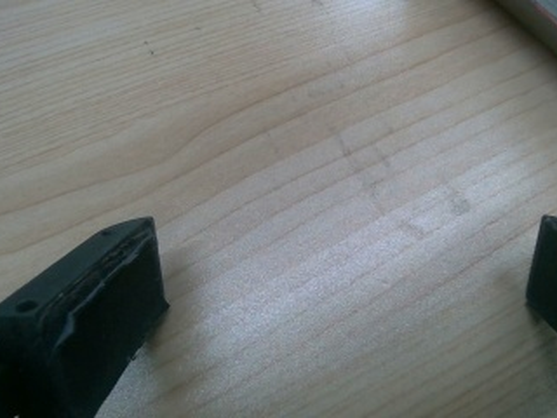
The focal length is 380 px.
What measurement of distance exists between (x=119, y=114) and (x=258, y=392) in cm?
9.5

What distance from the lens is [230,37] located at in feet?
0.451

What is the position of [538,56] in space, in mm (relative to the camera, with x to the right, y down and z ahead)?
(91, -53, 125)

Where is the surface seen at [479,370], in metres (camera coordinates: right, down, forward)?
(0.049, 0.039, 0.088)

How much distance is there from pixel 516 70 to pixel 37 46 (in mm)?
169

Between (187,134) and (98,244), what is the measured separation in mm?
57

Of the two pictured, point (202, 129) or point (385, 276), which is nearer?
point (385, 276)

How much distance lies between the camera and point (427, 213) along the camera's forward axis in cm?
10.5

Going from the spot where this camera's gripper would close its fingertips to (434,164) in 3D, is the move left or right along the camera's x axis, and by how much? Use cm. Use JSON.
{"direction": "right", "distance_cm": 2.9}

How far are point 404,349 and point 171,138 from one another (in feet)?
0.299

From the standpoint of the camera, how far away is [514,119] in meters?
0.115

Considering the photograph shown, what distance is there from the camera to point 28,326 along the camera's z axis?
0.178 ft

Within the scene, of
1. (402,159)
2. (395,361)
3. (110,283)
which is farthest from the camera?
(402,159)

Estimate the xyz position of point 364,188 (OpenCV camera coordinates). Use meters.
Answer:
(0.025, -0.006, 0.109)

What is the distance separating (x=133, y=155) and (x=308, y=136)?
5.5 cm

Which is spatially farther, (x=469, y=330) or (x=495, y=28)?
(x=495, y=28)

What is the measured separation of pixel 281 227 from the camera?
0.350 feet

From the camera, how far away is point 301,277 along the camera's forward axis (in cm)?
10.0

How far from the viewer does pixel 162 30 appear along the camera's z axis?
0.141 metres

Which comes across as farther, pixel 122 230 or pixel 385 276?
pixel 385 276

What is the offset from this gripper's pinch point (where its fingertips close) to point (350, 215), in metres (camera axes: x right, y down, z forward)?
(0.003, -0.006, -0.006)

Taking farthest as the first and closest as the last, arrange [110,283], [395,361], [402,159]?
[402,159], [395,361], [110,283]

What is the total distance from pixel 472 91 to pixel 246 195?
0.082 m

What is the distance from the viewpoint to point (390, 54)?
0.425 ft

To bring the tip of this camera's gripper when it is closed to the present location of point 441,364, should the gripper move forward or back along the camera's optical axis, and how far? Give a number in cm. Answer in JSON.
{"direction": "back", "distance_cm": 2.3}

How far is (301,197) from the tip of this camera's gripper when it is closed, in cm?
1.6

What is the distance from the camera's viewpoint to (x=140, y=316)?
78 millimetres
